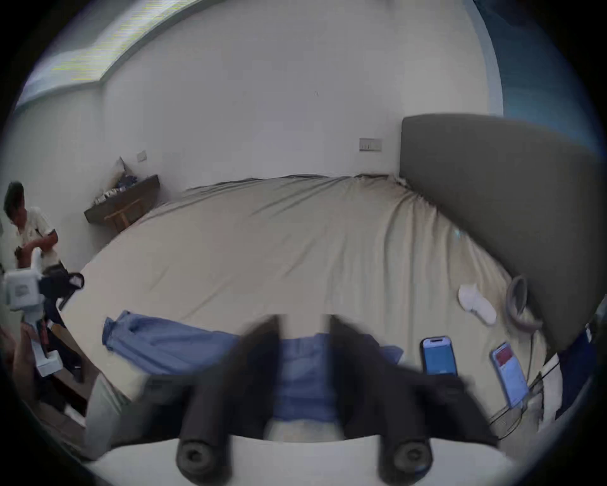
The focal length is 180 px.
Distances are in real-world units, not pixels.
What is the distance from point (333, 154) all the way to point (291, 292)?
1.18m

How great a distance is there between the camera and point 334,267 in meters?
0.48

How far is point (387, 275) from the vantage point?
43.7cm

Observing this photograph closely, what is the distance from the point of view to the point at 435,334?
0.912 feet

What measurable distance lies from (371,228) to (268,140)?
3.496 feet

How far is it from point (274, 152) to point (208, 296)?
120.0 centimetres

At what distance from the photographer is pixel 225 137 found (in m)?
1.20

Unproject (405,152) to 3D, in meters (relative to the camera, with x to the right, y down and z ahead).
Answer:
(0.743, -0.661, 1.064)

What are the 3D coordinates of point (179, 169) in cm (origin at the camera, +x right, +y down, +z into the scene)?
(-116.9, -69.7, 134.4)

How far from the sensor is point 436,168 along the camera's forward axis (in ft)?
2.41

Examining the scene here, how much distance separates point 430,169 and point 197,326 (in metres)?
1.22

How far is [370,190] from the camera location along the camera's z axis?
3.352 feet

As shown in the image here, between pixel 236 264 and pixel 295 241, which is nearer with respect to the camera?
pixel 236 264

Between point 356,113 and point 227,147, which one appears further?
point 227,147

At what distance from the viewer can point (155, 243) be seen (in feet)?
2.15

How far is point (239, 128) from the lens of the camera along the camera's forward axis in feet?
3.80

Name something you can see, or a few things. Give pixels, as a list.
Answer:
- white sock (476, 302)
- grey headboard (492, 203)

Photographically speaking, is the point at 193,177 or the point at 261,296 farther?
the point at 193,177
